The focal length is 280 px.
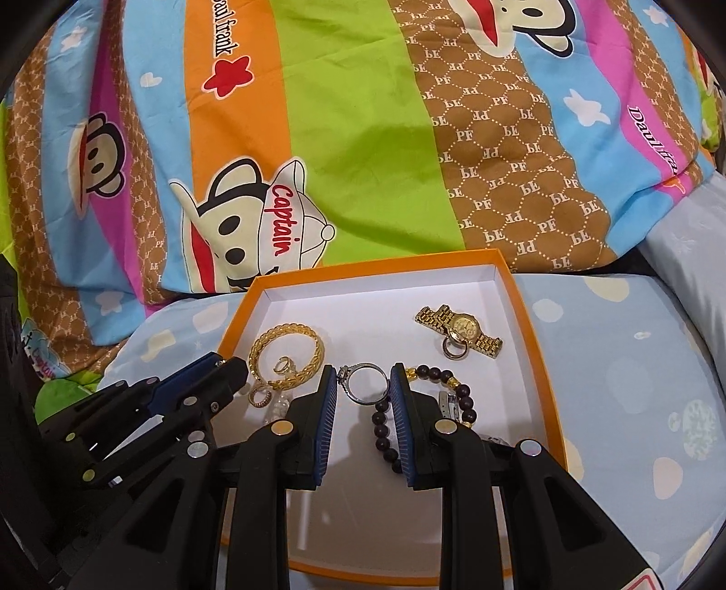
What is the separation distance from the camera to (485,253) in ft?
0.645

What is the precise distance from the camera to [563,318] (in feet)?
0.545

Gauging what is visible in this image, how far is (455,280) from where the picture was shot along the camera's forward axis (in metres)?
0.211

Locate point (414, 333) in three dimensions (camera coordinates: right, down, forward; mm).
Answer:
(35, 19, 193)

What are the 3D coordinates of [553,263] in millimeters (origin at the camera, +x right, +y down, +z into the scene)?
(162, -36, 200)

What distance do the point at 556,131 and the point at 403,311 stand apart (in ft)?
0.857

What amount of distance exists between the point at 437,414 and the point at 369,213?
0.221 metres

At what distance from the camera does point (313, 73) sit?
9.20 inches

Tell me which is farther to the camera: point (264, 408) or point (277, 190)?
point (277, 190)

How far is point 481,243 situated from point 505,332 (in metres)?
0.091

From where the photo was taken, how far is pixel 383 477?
0.426 feet

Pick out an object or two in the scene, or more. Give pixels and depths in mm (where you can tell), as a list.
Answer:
- orange box (538, 365): 126 mm
- gold watch (463, 336): 173 mm
- silver ring (365, 379)
- dark bead bracelet (382, 429)

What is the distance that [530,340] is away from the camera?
139 millimetres

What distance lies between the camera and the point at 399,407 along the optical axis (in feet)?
0.303

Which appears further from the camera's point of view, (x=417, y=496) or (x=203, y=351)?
(x=203, y=351)

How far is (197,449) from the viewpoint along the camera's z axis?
0.065 metres

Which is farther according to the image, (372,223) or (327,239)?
(327,239)

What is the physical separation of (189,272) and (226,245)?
0.101 metres
